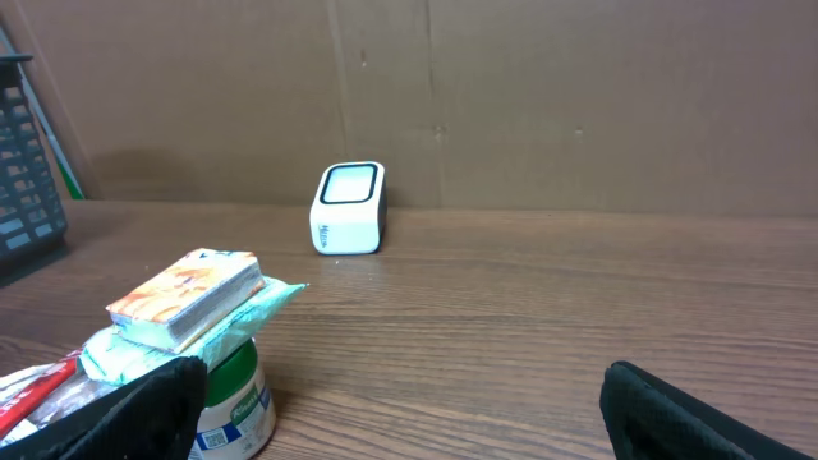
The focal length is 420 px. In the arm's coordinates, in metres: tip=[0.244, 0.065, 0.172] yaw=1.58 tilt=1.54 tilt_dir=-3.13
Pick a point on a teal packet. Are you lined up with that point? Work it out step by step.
Teal packet: at (118, 359)
Going straight down, the gripper lands: below the image
Error right in the image ≈ -0.171 m
Error up in the image ≈ 0.104 m
Image right, in the arm's axes = (cos(yaw), sin(yaw)) = (cos(1.58), sin(1.58)) = (-0.009, 1.000)
Image up, in the arm's axes = (-sin(yaw), cos(yaw)) = (-1.000, -0.009)
Move = error right × image right + error up × image up = -0.171 × (-0.009, 1.000) + 0.104 × (-1.000, -0.009) = (-0.102, -0.172) m
New position = tip + move = (0.244, 0.065) + (-0.102, -0.172) = (0.142, -0.107) m
Distance to move = √((-0.102)² + (-0.172)²) = 0.200 m
Lined up (within 0.02 m)? 0.200 ≥ 0.02, so no
